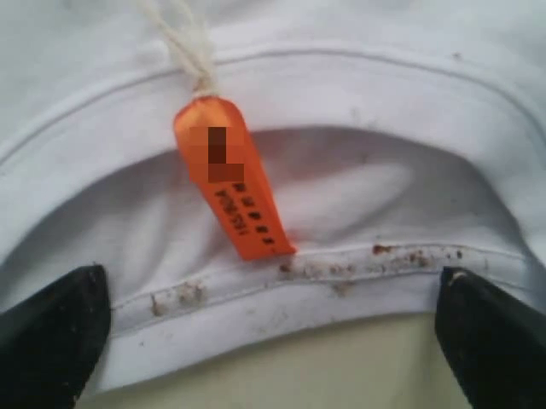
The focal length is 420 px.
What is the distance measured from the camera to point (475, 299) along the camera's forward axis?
3.96 inches

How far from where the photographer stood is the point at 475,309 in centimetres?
10.0

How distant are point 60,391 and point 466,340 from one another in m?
0.096

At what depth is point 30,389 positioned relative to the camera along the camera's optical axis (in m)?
0.084

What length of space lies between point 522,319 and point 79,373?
0.102 m

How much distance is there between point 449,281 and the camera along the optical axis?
11.2cm

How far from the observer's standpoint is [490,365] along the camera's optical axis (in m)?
0.095

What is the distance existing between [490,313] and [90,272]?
0.318 ft

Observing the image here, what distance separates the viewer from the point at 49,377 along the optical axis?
0.299ft

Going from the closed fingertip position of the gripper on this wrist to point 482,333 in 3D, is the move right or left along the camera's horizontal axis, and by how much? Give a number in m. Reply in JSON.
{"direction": "right", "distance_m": 0.047}

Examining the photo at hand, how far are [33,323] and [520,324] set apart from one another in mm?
99

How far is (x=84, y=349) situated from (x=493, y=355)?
9.6cm

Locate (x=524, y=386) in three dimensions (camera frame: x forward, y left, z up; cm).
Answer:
(8.3, -5.0, -3.9)

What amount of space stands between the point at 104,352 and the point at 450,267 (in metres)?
0.101

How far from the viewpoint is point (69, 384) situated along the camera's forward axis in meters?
0.099

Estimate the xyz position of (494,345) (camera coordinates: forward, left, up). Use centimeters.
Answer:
(9.4, -4.9, -3.5)

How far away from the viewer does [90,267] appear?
112 millimetres

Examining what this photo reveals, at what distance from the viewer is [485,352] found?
0.317ft

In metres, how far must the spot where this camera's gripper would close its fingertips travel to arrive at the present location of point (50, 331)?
0.057

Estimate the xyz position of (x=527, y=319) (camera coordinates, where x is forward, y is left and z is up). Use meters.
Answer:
(0.088, -0.053, -0.028)
